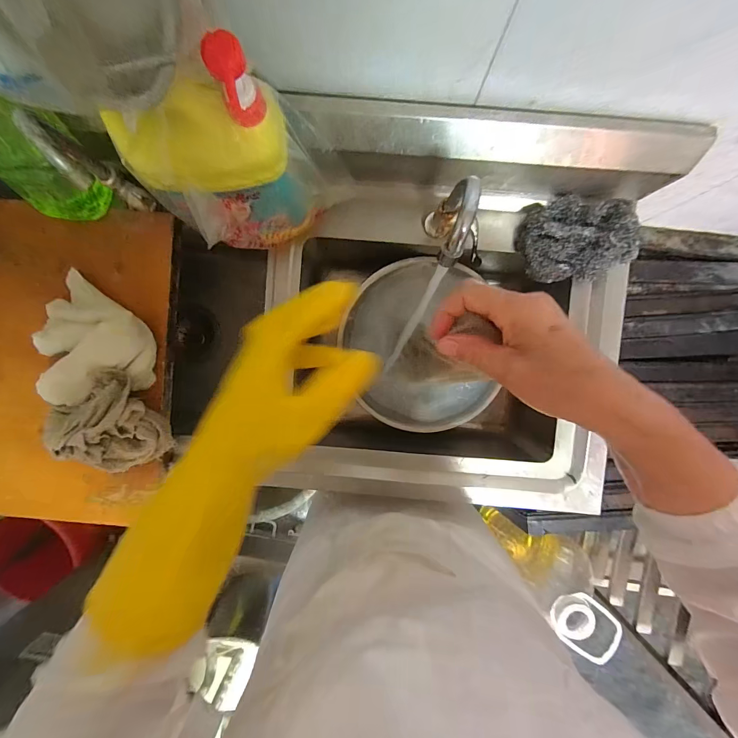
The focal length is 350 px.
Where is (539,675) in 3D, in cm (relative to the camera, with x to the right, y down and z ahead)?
(9.9, 17.8, 20.5)

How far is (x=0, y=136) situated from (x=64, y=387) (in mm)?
289

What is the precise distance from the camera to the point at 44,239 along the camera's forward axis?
499mm

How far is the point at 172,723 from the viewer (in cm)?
25.6

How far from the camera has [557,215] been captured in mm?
504

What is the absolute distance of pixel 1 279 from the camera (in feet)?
1.706

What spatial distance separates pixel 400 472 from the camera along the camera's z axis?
673 millimetres

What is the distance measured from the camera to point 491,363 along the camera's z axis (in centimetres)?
24.6

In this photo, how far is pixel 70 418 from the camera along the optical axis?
446 millimetres

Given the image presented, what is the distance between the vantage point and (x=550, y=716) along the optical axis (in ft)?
0.596

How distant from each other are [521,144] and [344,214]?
0.793 ft

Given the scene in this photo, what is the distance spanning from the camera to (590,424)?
23.2 cm

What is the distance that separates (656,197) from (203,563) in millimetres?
804

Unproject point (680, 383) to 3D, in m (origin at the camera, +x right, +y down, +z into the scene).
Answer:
(0.625, 0.029, 0.709)

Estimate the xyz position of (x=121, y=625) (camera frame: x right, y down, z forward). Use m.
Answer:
(-0.171, 0.177, 0.243)

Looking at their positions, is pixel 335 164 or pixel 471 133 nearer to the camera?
pixel 471 133

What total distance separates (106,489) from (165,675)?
363mm

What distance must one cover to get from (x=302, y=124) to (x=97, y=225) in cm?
33.6

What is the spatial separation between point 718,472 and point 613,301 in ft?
1.211

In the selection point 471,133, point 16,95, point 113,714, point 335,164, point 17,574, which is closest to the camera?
point 113,714

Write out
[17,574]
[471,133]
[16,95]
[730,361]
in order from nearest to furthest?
[16,95], [471,133], [730,361], [17,574]

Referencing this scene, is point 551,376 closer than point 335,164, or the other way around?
point 551,376

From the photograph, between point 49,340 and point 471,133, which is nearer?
point 471,133
